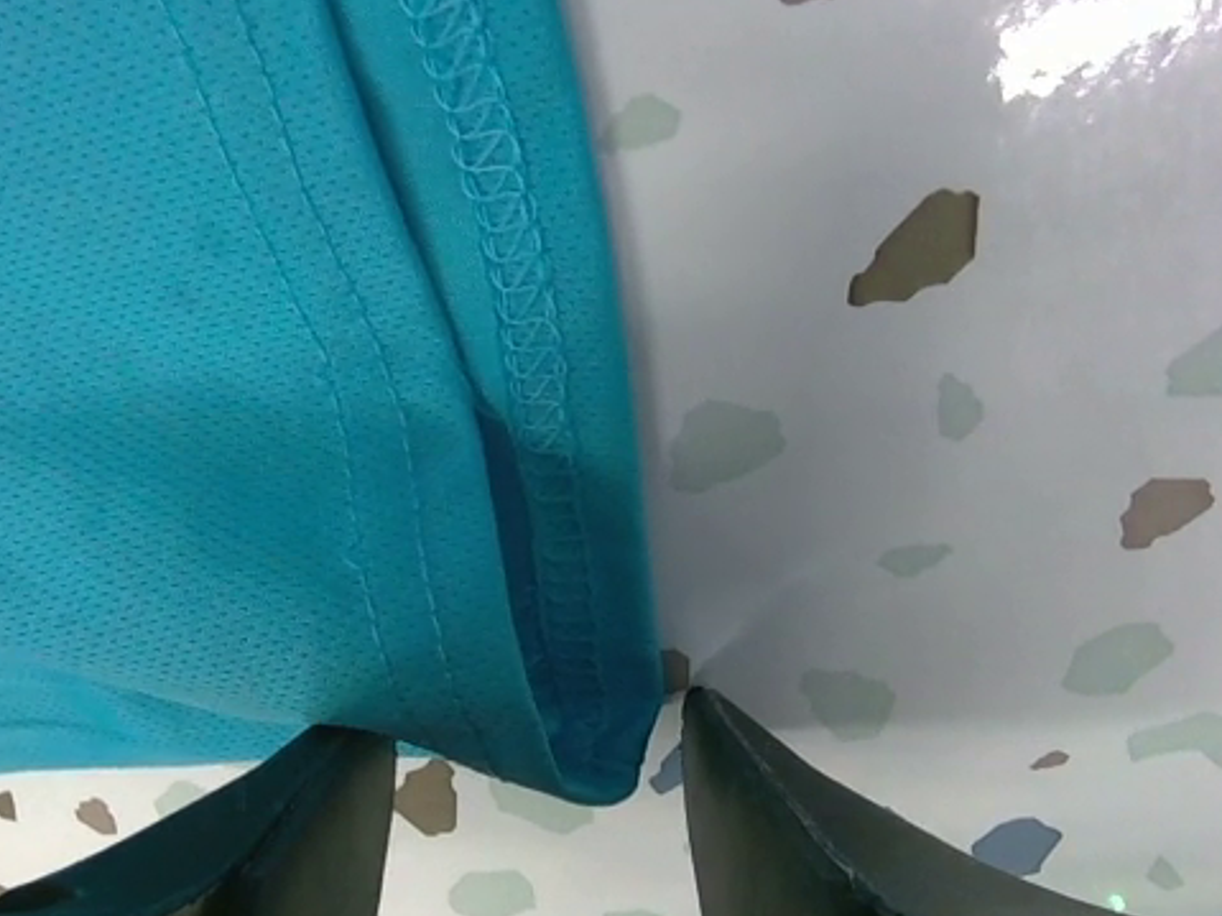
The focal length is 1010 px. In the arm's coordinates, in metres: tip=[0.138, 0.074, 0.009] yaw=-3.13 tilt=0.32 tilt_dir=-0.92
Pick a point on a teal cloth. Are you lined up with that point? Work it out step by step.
Teal cloth: pixel (172, 409)
Where the gripper would land: (536, 713)
Gap right in the picture ~ -0.047 m
Gap up in the picture ~ 0.045 m
Picture right, in the arm's axes = (cos(yaw), sin(yaw)) = (cos(-3.13), sin(-3.13)) = (-1.000, -0.012)
Picture up, in the arm's axes = (-sin(yaw), cos(yaw)) = (0.012, -1.000)
Move = gap right * picture right + gap up * picture up = -0.047 * (-1.000, -0.012) + 0.045 * (0.012, -1.000) = (0.048, -0.044) m
Goal = tip + move = (0.138, 0.074) + (0.048, -0.044) = (0.186, 0.030) m
Length of the move = sqrt(0.048**2 + (-0.044)**2) = 0.065 m
Lined up (within 0.02 m)? 0.065 >= 0.02, so no
